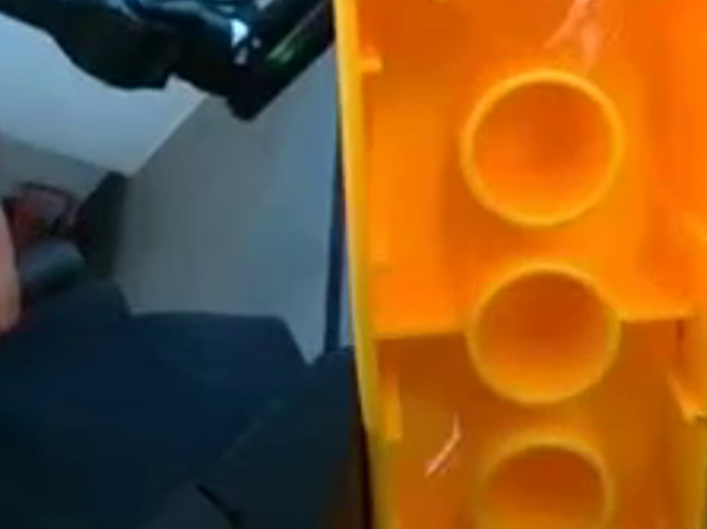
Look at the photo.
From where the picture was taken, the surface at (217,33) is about 0.832 m away.
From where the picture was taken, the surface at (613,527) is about 0.094 m away.
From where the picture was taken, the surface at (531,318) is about 0.090 m away.
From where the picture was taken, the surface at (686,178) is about 0.086 m away.
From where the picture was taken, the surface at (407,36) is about 0.084 m away.
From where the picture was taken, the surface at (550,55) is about 0.084 m away.
